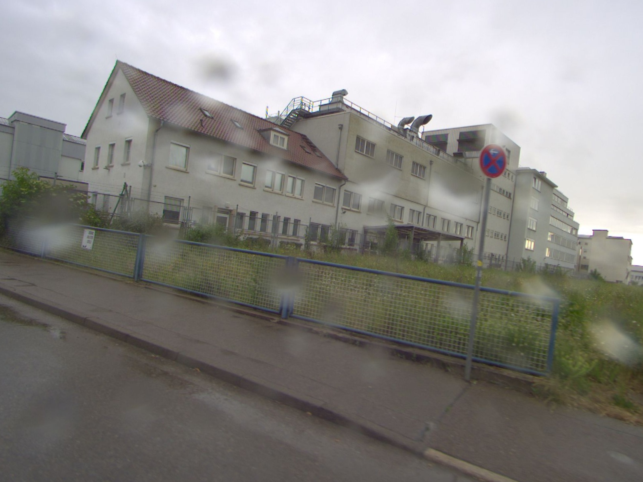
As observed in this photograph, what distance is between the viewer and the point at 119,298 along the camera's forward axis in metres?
7.55

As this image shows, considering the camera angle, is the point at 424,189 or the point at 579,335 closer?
the point at 579,335

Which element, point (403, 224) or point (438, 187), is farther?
point (438, 187)

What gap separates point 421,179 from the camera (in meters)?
43.0

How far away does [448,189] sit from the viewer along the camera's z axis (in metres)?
47.2

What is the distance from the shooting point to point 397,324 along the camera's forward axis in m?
6.04

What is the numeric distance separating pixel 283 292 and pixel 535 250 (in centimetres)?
6910

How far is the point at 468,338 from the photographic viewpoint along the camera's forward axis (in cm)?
559

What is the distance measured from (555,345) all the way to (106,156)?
28979mm

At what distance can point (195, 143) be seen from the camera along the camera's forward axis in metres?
24.7

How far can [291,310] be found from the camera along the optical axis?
284 inches

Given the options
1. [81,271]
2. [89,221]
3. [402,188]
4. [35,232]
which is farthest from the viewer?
[402,188]

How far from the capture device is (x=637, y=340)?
278 inches

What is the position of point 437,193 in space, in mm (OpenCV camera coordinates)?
(13533, -5282, 45490)

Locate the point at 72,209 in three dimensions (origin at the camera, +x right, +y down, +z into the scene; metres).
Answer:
(-7.95, -0.98, 13.26)

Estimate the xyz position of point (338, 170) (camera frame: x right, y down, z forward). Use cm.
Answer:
(150, -586, 3450)

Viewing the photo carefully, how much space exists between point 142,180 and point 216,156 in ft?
16.0

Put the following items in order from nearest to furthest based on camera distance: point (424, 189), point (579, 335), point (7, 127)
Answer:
point (579, 335)
point (424, 189)
point (7, 127)

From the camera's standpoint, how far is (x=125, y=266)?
31.5 feet

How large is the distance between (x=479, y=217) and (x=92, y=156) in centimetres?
4553

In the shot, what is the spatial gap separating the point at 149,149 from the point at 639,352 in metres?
23.3

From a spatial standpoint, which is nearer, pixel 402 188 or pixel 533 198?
pixel 402 188

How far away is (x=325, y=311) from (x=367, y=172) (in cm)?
3043
